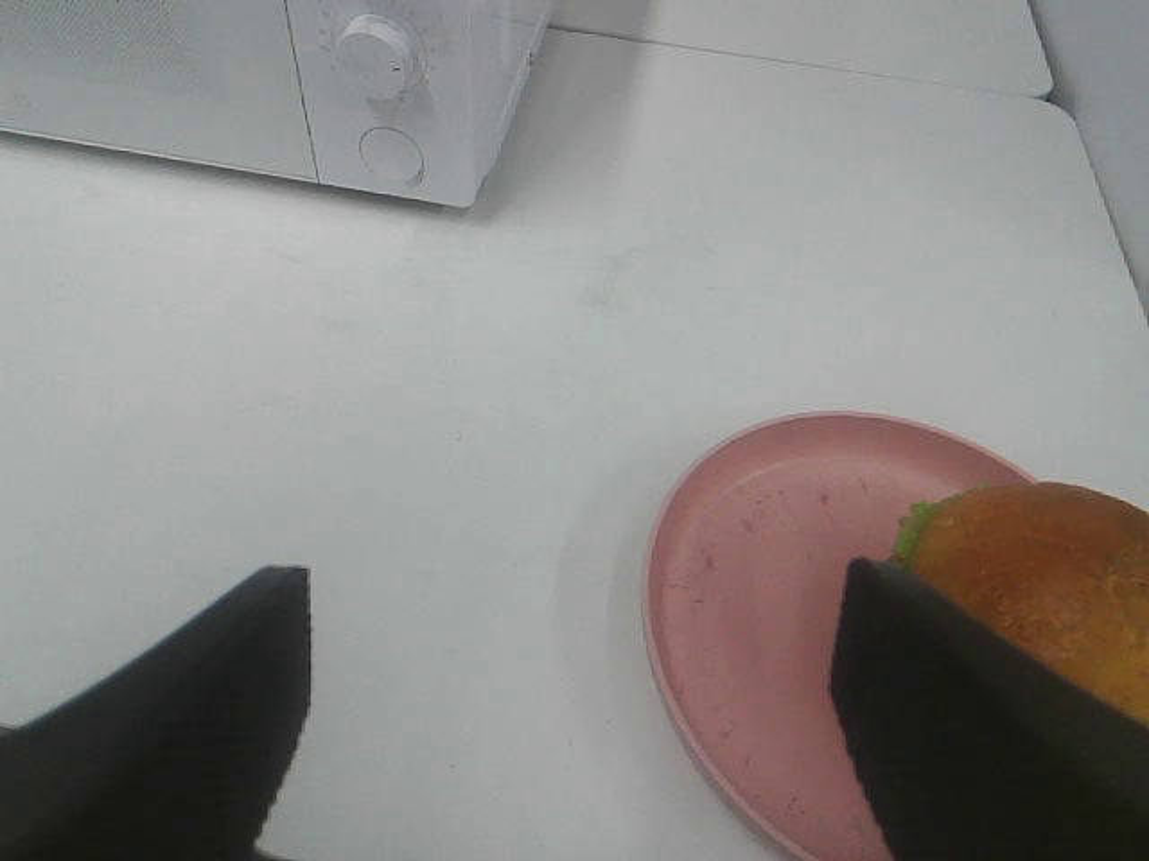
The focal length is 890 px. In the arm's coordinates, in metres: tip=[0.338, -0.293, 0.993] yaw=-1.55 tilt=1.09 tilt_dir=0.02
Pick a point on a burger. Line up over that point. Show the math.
Burger: pixel (1051, 582)
Going straight down, the gripper lands: below the image
Error right in the image ≈ 0.153 m
Error up in the image ≈ 0.085 m
Image right, in the arm's axes = (cos(yaw), sin(yaw)) = (cos(-1.55), sin(-1.55)) = (0.021, -1.000)
Image up, in the arm's axes = (-sin(yaw), cos(yaw)) = (1.000, 0.021)
Move = error right · image right + error up · image up = 0.153 · (0.021, -1.000) + 0.085 · (1.000, 0.021) = (0.088, -0.151) m
Target = tip + move = (0.338, -0.293) + (0.088, -0.151) = (0.426, -0.444) m
Length of the move = √(0.088² + (-0.151)²) = 0.175 m
Already lined up (within 0.02 m)? 0.175 ≥ 0.02, so no
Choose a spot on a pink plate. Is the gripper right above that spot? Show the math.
Pink plate: pixel (763, 594)
Going straight down, the gripper lands: below the image
Error right in the image ≈ 0.089 m
Error up in the image ≈ 0.135 m
Image right, in the arm's axes = (cos(yaw), sin(yaw)) = (cos(-1.55), sin(-1.55)) = (0.021, -1.000)
Image up, in the arm's axes = (-sin(yaw), cos(yaw)) = (1.000, 0.021)
Move = error right · image right + error up · image up = 0.089 · (0.021, -1.000) + 0.135 · (1.000, 0.021) = (0.137, -0.086) m
Target = tip + move = (0.338, -0.293) + (0.137, -0.086) = (0.475, -0.379) m
Length of the move = √(0.137² + (-0.086)²) = 0.162 m
Lined up (within 0.02 m)? 0.162 ≥ 0.02, so no
